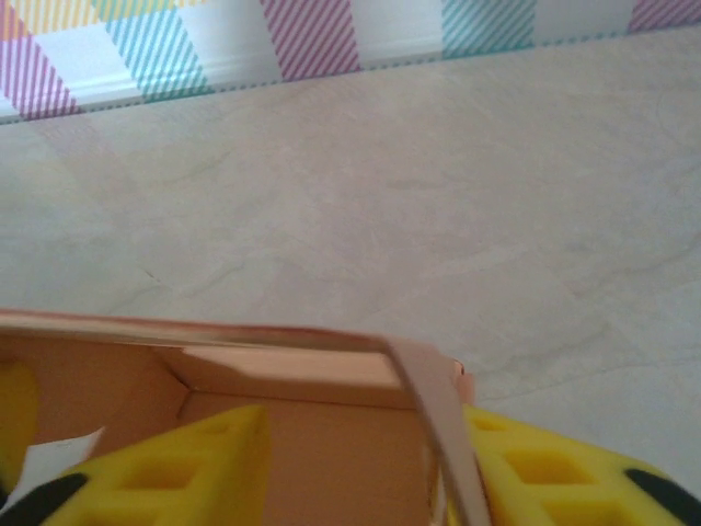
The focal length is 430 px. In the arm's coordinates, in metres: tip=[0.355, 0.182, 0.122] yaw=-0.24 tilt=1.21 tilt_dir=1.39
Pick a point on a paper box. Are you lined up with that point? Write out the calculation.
Paper box: pixel (274, 384)
Where the gripper would land if it went straight down: below the image
Offset right in the image ≈ -0.048 m
Offset up in the image ≈ 0.053 m
Image right, in the arm's axes = (cos(yaw), sin(yaw)) = (cos(-0.24), sin(-0.24)) = (0.971, -0.238)
Image up, in the arm's axes = (-sin(yaw), cos(yaw)) = (0.238, 0.971)
Move = offset right × image right + offset up × image up = -0.048 × (0.971, -0.238) + 0.053 × (0.238, 0.971) = (-0.034, 0.063) m
Target = tip + move = (0.355, 0.182) + (-0.034, 0.063) = (0.321, 0.245) m
Length of the move = √((-0.034)² + 0.063²) = 0.072 m
Lined up (within 0.02 m)? 0.072 ≥ 0.02, so no
